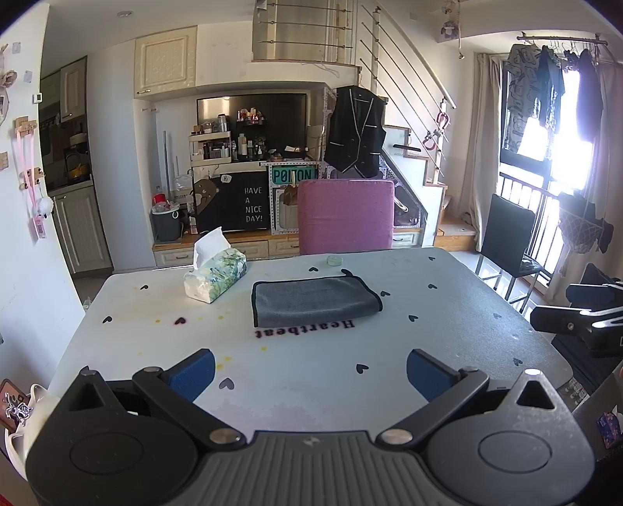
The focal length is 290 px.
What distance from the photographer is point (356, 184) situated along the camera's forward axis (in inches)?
78.97

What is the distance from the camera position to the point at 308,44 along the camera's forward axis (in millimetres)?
1910

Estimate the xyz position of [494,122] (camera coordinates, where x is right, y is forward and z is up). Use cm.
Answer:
(189.7, 220.6, 165.9)

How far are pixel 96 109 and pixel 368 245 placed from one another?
2.412m

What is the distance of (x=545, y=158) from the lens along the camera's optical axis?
183.6 centimetres

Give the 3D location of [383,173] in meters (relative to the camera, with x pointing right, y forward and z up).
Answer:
(0.595, 2.200, 0.895)

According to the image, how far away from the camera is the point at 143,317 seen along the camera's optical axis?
0.636m

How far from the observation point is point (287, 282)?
774 millimetres

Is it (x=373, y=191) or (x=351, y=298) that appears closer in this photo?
(x=351, y=298)

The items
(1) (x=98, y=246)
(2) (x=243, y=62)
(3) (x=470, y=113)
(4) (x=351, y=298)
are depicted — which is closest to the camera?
(4) (x=351, y=298)

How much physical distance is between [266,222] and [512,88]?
7.373 ft

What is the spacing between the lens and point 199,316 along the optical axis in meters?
0.653

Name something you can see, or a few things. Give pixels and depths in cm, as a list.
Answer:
- grey towel (314, 301): 70.3 cm
- pink chair (346, 215): 208.3 cm
- table (447, 330): 62.2 cm
- tissue pack (214, 274): 69.1 cm

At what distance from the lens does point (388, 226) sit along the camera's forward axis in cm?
221.7

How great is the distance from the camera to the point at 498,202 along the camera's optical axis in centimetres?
158.1

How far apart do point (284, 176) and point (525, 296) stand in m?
2.108

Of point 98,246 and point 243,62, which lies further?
point 98,246

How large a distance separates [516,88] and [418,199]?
53.09 inches
